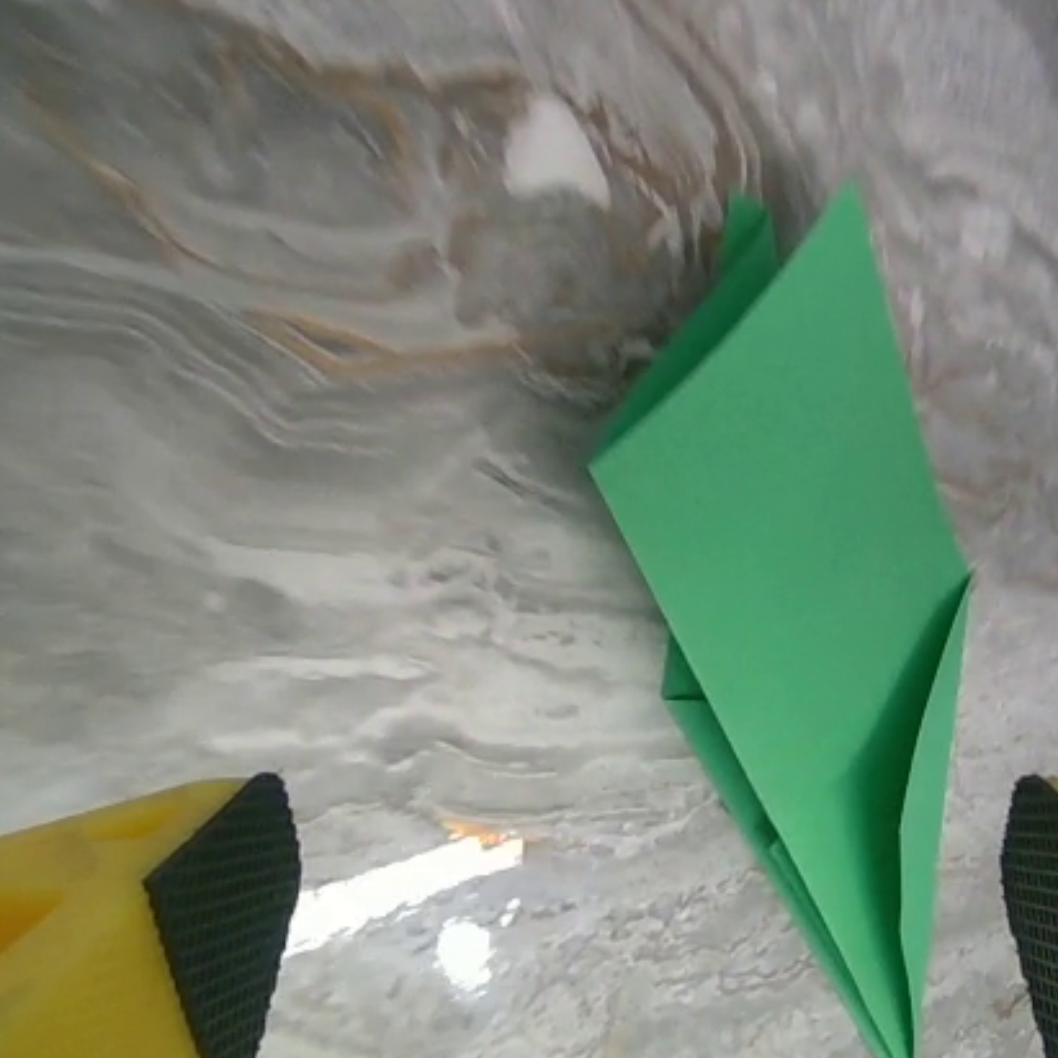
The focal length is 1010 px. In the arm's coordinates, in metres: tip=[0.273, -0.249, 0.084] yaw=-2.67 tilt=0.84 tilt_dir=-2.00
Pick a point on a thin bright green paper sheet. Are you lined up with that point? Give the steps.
Thin bright green paper sheet: pixel (763, 467)
Spot straight below the gripper: (330, 707)
Offset right in the picture ≈ 0.074 m
Offset up in the picture ≈ 0.035 m
Picture right, in the arm's axes = (cos(yaw), sin(yaw)) = (cos(-2.67), sin(-2.67)) = (-0.891, -0.454)
Picture up, in the arm's axes = (-sin(yaw), cos(yaw)) = (0.454, -0.891)
Move = offset right × picture right + offset up × picture up = 0.074 × (-0.891, -0.454) + 0.035 × (0.454, -0.891) = (-0.050, -0.065) m
Target = tip + move = (0.273, -0.249) + (-0.050, -0.065) = (0.223, -0.314) m
Distance to move = √((-0.050)² + (-0.065)²) = 0.082 m
Lined up (within 0.02 m)? 0.082 ≥ 0.02, so no
